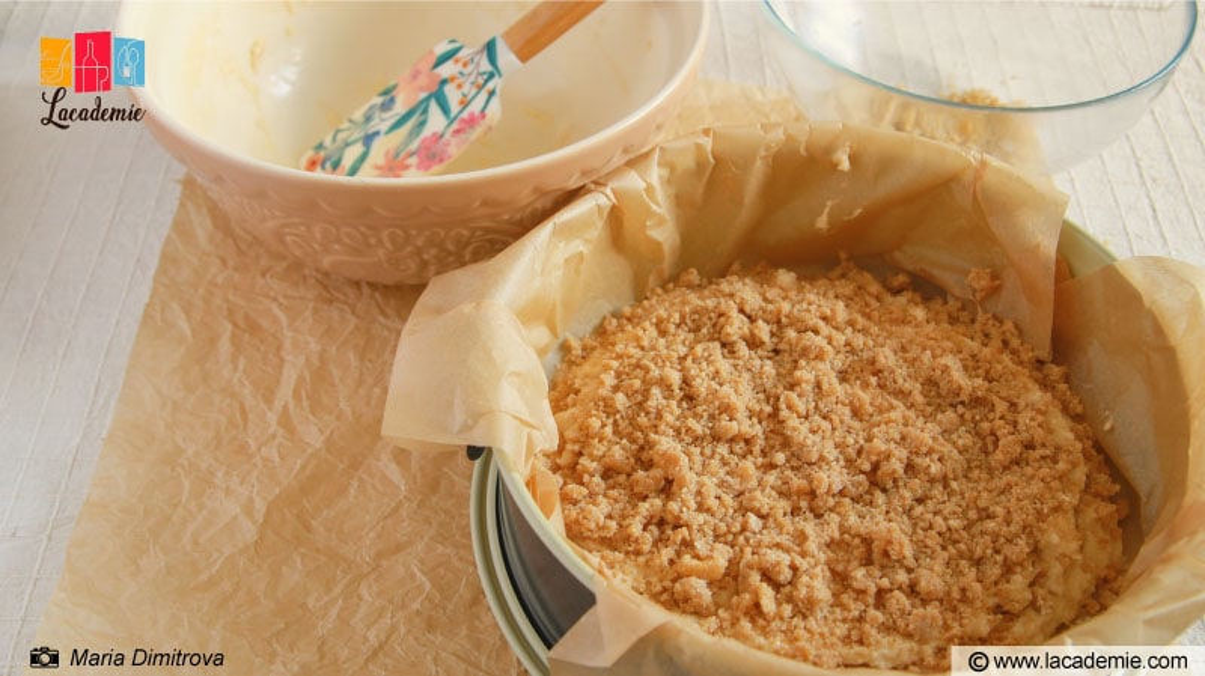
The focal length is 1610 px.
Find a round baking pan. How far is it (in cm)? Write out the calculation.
Pixel: (547, 560)
Endpoints: (484, 587), (1094, 240)
Span in the image = √((1094 − 484)² + (587 − 240)²) = 702 px
Real span ≈ 23.0 cm
Distance = focal length × real span ÷ span in the image = 1610 × 23.0 ÷ 702 = 52.7 cm
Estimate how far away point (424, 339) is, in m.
0.52
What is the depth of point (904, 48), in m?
0.73
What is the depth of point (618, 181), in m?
0.58
